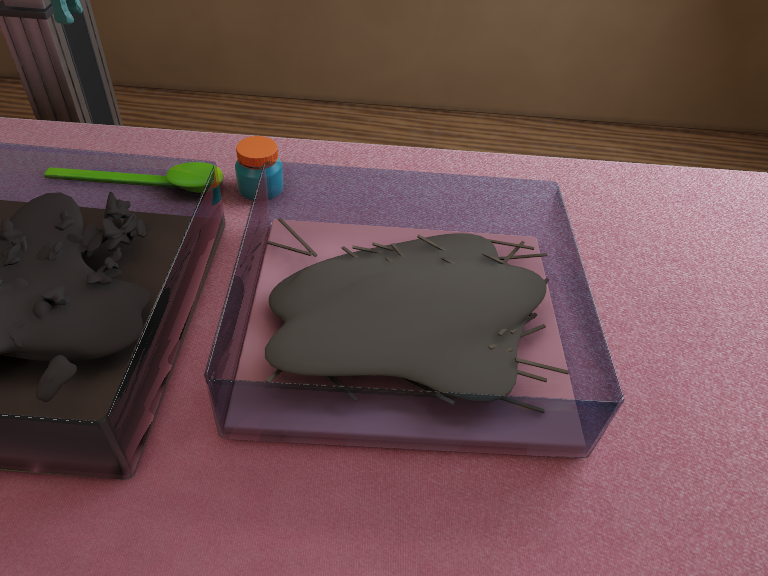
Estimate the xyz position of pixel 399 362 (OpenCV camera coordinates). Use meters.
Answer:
(0.020, 0.097, 0.787)

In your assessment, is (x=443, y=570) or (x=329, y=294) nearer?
(x=443, y=570)

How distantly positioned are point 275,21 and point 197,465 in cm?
232.0

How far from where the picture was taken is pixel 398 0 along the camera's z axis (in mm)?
2522

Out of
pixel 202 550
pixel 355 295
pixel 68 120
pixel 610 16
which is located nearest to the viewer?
pixel 202 550

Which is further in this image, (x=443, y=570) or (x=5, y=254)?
(x=5, y=254)

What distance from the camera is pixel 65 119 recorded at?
1.435 metres

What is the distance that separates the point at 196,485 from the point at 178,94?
8.197 feet

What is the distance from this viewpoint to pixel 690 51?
2.652 metres

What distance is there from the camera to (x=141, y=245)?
96.9 centimetres

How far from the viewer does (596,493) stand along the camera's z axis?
0.747m

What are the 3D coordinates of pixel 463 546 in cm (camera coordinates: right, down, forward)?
(9.1, 29.6, 69.0)

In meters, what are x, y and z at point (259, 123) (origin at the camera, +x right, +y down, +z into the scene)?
(-0.557, -0.735, 2.690)

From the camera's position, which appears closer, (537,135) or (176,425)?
(176,425)

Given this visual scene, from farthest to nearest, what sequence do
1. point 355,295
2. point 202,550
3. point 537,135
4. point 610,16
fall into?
point 537,135
point 610,16
point 355,295
point 202,550

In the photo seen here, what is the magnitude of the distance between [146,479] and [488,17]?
2.418 meters

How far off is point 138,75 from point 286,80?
68.5cm

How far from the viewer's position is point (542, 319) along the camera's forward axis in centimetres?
92.1

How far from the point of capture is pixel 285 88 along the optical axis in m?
2.816

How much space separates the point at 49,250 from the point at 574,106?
2547 mm

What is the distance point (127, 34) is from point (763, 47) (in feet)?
9.155

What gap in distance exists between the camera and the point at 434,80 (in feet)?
9.097

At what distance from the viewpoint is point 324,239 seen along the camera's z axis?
1.013 meters
